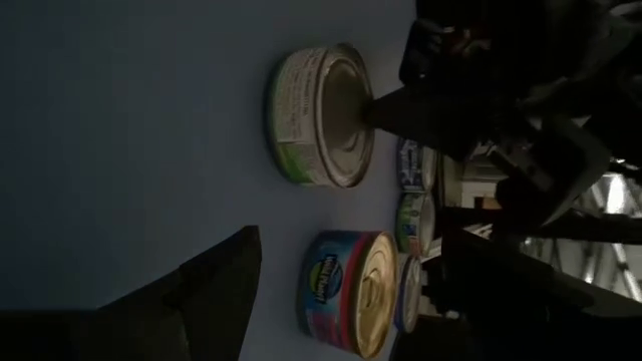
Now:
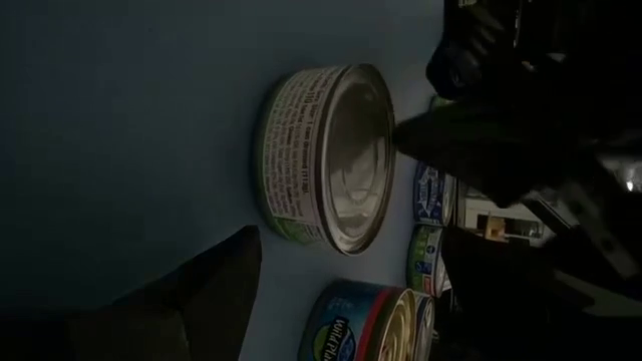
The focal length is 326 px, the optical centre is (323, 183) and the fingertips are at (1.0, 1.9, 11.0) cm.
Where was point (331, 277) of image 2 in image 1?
[323, 228]
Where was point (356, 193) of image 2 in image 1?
[345, 143]
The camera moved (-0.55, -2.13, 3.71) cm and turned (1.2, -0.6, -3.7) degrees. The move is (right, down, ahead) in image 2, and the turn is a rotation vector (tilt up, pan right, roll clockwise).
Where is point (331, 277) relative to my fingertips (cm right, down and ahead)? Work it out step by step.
Same point in image 1: (323, 228)
Lens distortion: small
With the camera's turn undone = (323, 228) rotated by (-1.2, 0.6, 3.7) degrees = (323, 235)
Parallax in y = 235 - 277 = -42 px
Pixels from centre = 235 - 183 = 52 px
Depth = (focal length * move down - pixels from centre * move ahead) / parallax = (326 * (-2.13) - 52 * 3.71) / (-42) = (-694.38 - 192.92) / (-42) = -887.3 / (-42) = 21.1 cm
Right of the camera = (x - centre x) * depth / focal length = (331 - 323) * 21.1 / 326 = 0.5 cm
Down from the camera = (y - centre y) * depth / focal length = (277 - 183) * 21.1 / 326 = 6.1 cm
Offset = (right, down, depth) - fingertips = (0.5, 6.1, 21.1) - (1.0, 1.9, 11.0) = (-0.5, 4.2, 10.1) cm
Between the fingers? no
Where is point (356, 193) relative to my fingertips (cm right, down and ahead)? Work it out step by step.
Same point in image 1: (345, 143)
Lens distortion: small
With the camera's turn undone = (345, 143) rotated by (-1.2, 0.6, 3.7) degrees = (351, 151)
Parallax in y = 151 - 193 = -42 px
Pixels from centre = 151 - 183 = -32 px
Depth = (focal length * move down - pixels from centre * move ahead) / parallax = (326 * (-2.13) - (-32) * 3.71) / (-42) = (-694.38 - (-118.72)) / (-42) = -575.66 / (-42) = 13.7 cm
Right of the camera = (x - centre x) * depth / focal length = (356 - 323) * 13.7 / 326 = 1.4 cm
Down from the camera = (y - centre y) * depth / focal length = (193 - 183) * 13.7 / 326 = 0.4 cm
Offset = (right, down, depth) - fingertips = (1.4, 0.4, 13.7) - (1.0, 1.9, 11.0) = (0.4, -1.5, 2.7) cm
Between the fingers? no
